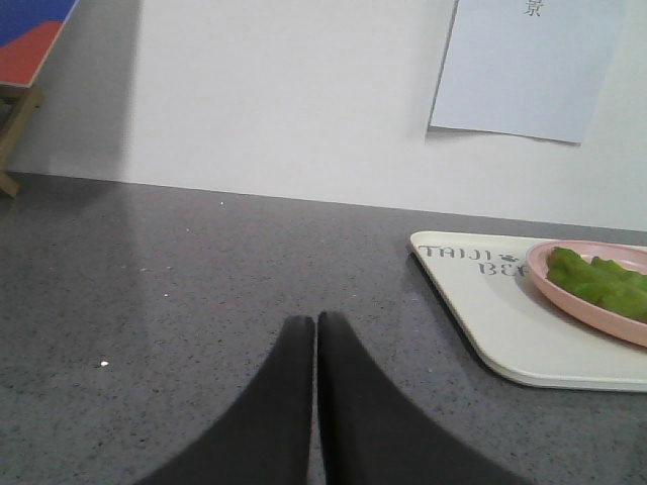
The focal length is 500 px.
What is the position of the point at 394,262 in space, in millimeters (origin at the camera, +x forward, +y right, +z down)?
(509, 86, 44)

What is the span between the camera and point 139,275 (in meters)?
0.42

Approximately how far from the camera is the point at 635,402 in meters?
0.32

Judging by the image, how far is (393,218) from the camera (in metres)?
0.66

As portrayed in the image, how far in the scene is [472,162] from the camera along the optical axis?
682 millimetres

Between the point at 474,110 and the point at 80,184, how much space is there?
0.53m

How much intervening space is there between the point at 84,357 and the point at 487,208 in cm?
56.2

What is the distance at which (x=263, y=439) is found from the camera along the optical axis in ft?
0.23

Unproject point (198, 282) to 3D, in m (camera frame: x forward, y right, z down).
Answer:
(0.420, -0.094, 0.053)

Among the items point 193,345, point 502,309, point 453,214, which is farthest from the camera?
point 453,214

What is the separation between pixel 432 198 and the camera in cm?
70.0

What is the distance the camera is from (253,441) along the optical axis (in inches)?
2.67

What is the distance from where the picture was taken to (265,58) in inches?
25.26

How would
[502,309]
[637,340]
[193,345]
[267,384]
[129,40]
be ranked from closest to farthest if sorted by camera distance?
[267,384] < [193,345] < [637,340] < [502,309] < [129,40]

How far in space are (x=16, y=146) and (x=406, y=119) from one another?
20.63 inches

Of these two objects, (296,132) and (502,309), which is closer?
(502,309)

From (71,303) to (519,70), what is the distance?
0.57 metres

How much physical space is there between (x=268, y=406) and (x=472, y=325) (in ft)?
1.13

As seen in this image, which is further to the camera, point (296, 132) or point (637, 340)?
point (296, 132)

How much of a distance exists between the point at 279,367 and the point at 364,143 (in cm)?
60.7

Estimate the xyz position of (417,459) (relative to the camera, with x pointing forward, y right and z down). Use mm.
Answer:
(63, 13, 30)

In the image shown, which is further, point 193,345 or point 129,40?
point 129,40

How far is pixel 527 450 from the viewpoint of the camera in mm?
273
